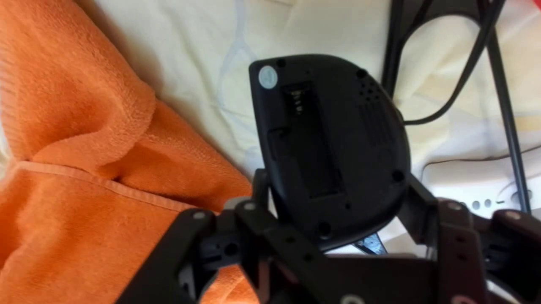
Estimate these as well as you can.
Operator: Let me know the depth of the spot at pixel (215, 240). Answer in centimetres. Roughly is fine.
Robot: 11 cm
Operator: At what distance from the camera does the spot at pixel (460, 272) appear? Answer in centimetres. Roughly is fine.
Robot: 8 cm
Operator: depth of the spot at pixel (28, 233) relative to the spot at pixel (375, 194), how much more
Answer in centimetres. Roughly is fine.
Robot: 11 cm
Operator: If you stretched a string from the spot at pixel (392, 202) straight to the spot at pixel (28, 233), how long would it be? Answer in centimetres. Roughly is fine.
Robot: 27 cm
